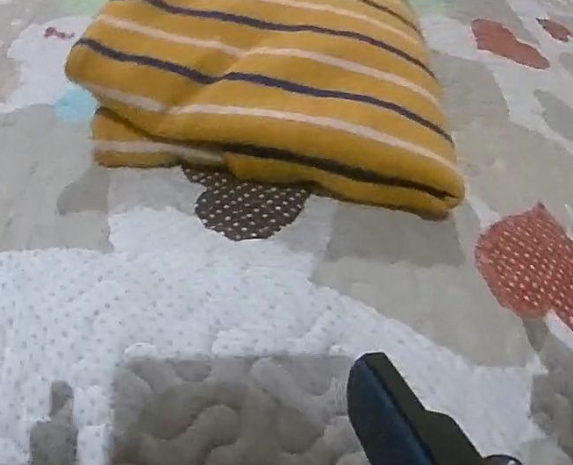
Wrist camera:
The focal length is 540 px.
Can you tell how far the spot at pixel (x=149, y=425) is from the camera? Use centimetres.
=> The spot at pixel (x=149, y=425) sits about 17.7 cm away.
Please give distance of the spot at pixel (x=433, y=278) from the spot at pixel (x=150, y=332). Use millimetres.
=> Close to 132 mm.
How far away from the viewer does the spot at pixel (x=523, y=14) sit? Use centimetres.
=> 56.2 cm or so.
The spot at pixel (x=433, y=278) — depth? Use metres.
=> It's roughly 0.248 m from the lens.
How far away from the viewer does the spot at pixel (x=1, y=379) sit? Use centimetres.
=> Roughly 17.2 cm.
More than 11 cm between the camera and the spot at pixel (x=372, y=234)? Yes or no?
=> yes
